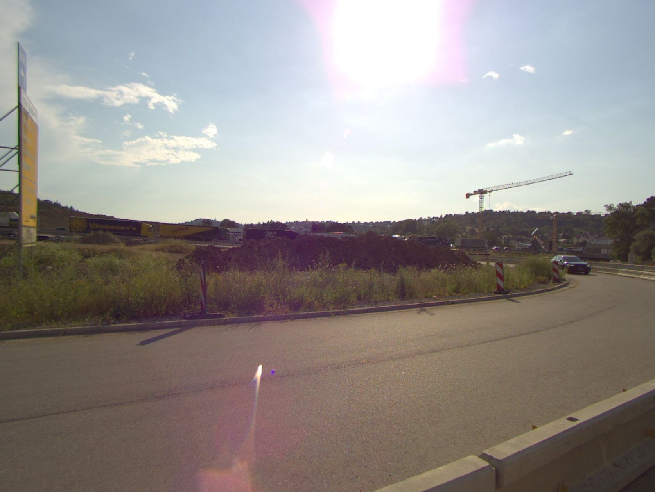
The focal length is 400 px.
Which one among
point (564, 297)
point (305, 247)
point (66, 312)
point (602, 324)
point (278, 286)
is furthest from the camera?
point (305, 247)

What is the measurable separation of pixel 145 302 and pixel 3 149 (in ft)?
18.6

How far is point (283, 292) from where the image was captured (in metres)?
10.7

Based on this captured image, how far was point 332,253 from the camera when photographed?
81.7 ft

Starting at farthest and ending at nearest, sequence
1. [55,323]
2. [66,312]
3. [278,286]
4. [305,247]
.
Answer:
[305,247]
[278,286]
[66,312]
[55,323]

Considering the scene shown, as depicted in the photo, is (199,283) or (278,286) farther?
(278,286)

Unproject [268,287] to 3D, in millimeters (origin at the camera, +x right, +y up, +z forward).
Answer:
(-1577, -1058, 10595)

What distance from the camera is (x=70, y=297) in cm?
835

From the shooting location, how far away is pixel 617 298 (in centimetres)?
1460

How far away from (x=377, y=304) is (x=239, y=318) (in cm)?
417

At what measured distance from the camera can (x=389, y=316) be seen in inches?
386

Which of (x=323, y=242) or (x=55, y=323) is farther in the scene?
(x=323, y=242)

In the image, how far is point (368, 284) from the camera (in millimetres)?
14039

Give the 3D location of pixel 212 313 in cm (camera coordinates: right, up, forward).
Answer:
(-246, -137, 846)

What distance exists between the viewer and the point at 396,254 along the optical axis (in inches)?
1154

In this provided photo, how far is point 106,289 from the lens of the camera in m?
8.64

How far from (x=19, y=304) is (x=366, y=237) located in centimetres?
2253

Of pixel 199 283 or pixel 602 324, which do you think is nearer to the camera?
pixel 199 283

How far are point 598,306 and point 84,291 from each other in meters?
14.1

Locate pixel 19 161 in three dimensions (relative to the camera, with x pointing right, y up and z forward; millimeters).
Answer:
(-6903, 1813, 8662)

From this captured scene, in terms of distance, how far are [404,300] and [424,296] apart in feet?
5.03

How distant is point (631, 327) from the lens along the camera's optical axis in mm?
8955

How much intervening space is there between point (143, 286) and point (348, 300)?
5613 millimetres
